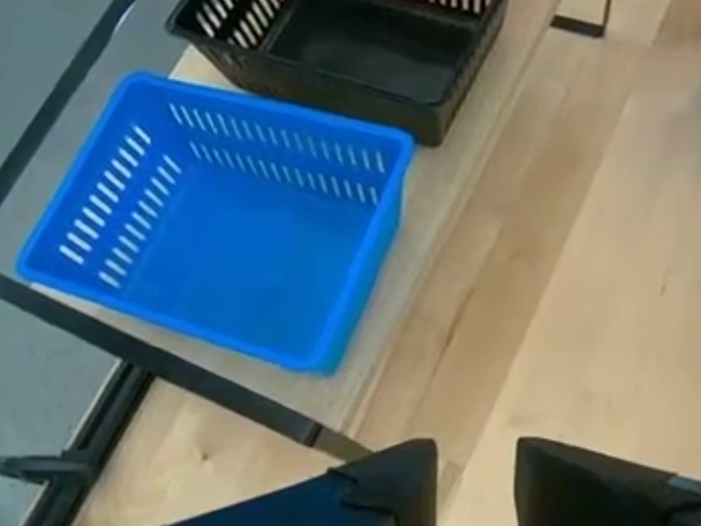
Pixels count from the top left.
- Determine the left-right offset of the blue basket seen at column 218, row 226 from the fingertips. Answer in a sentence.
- Measured sideways from the fingers, the position of the blue basket seen at column 218, row 226 is 4.4 inches left.
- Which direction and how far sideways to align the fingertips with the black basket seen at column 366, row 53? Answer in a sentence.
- The off-center distance of the black basket seen at column 366, row 53 from the gripper centerline is 1.6 inches left.
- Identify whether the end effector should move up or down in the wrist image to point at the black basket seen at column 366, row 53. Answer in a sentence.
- In the camera picture, the vertical way to aim at the black basket seen at column 366, row 53 is up.
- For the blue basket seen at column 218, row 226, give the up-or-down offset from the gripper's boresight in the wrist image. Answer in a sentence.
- Looking through the wrist camera, the vertical separation between the gripper's forward line and the blue basket seen at column 218, row 226 is 0.3 inches up.
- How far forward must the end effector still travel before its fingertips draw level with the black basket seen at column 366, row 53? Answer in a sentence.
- The fingertips would draw level with the black basket seen at column 366, row 53 after a forward move of 13.1 inches.
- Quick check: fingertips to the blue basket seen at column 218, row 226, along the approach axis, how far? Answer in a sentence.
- To be level with the blue basket seen at column 218, row 226, the gripper must still advance 9.4 inches.
